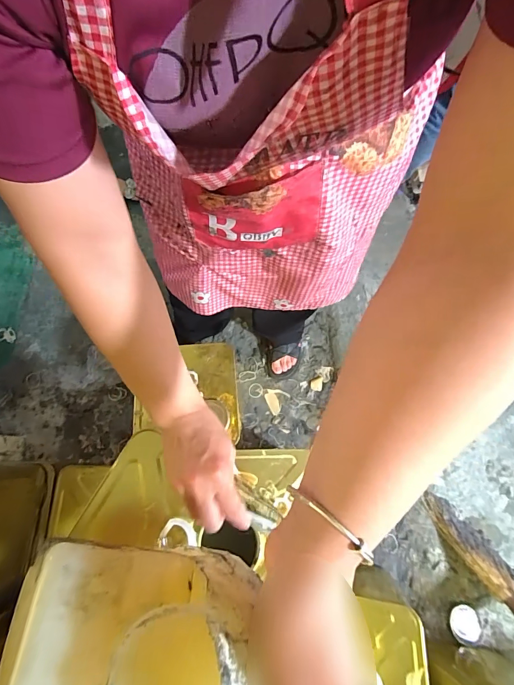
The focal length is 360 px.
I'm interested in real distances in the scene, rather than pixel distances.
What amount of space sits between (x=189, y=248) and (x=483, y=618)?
3.790ft

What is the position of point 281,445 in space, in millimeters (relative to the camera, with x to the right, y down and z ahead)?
(64, 292, 1111)

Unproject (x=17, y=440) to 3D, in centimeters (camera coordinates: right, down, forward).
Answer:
(-73.0, 29.1, 106.8)

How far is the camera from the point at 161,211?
52.3 cm

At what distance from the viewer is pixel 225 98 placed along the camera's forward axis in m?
0.217

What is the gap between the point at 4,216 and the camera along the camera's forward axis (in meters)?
1.243

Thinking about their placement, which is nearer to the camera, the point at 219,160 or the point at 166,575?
the point at 219,160

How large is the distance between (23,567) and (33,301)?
81.9cm

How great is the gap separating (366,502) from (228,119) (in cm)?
25.8

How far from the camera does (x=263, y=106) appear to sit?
0.232 meters

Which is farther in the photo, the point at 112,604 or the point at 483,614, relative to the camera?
the point at 483,614

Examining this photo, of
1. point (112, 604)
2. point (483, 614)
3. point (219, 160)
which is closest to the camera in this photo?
point (219, 160)

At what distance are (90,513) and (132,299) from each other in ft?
1.008

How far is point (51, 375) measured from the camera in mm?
1137

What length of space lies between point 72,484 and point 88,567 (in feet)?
1.859

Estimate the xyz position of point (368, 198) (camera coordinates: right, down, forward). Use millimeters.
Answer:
(139, -187, 463)

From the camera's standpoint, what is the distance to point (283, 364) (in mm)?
1148

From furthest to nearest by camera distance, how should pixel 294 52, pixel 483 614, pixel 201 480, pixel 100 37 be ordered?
pixel 483 614
pixel 201 480
pixel 294 52
pixel 100 37

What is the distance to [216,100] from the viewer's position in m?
0.214

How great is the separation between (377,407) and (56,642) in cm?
28.1

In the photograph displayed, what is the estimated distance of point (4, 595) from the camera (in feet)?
2.218

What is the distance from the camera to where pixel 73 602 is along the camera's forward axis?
0.922 feet

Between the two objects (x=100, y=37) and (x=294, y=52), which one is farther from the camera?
(x=294, y=52)
